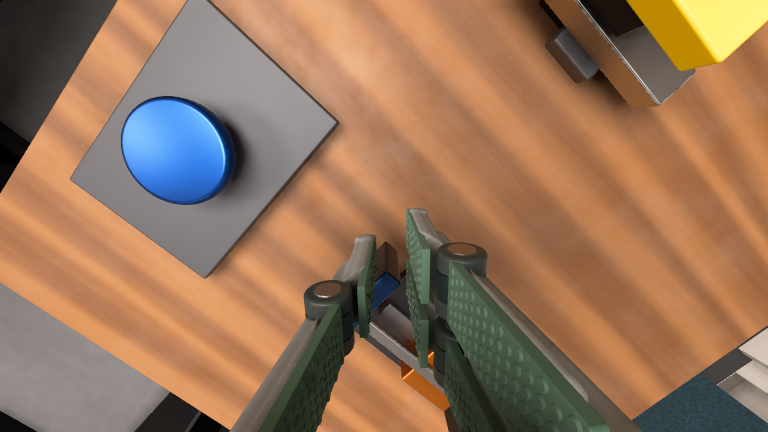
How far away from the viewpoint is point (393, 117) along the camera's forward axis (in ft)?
0.77

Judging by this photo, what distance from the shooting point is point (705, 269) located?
269 mm

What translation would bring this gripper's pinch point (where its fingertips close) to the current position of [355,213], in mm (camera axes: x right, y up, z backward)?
(-29, 33, -82)

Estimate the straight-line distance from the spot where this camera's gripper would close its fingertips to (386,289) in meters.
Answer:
0.03

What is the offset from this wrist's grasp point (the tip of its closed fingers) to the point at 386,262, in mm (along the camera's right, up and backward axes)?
(-3, -2, -32)

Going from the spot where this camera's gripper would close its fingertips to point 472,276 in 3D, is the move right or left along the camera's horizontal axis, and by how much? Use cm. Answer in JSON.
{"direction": "right", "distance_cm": 2.5}

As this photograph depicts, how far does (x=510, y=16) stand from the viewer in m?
0.22

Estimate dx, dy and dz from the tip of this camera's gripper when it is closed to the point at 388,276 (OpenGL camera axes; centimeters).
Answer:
(-0.2, -0.9, -1.8)

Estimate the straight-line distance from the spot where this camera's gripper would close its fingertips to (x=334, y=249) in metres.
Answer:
0.10

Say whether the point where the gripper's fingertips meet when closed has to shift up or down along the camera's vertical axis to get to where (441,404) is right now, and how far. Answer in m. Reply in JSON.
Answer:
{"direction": "down", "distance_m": 0.126}

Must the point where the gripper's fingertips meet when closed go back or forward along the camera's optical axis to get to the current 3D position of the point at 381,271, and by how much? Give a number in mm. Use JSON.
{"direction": "forward", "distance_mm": 25}

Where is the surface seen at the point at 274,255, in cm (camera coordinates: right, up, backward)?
(-9.8, -3.5, -26.5)

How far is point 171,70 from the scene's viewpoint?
21.5 cm

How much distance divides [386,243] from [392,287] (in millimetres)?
55

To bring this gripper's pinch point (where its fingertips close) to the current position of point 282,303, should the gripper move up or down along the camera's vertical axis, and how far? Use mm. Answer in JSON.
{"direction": "down", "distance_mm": 52}

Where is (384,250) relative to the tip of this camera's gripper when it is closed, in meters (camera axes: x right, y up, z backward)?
(-0.004, 0.004, -0.055)

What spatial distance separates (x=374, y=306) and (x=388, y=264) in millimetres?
29

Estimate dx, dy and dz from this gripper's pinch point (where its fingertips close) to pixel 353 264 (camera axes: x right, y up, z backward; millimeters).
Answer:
(-20, 6, 25)

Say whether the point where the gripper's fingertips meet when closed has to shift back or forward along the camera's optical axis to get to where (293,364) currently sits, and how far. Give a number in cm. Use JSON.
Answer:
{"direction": "back", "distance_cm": 8.8}
